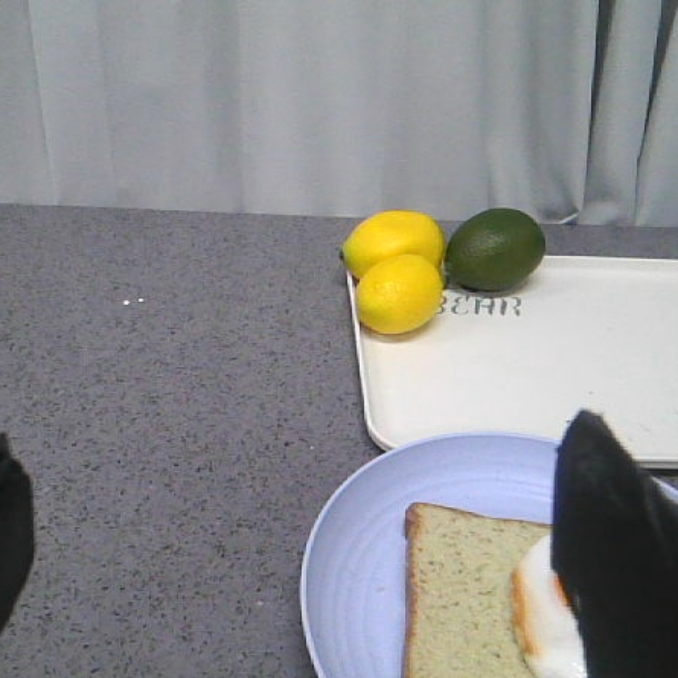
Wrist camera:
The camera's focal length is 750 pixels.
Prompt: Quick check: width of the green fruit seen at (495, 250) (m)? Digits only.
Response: 0.078

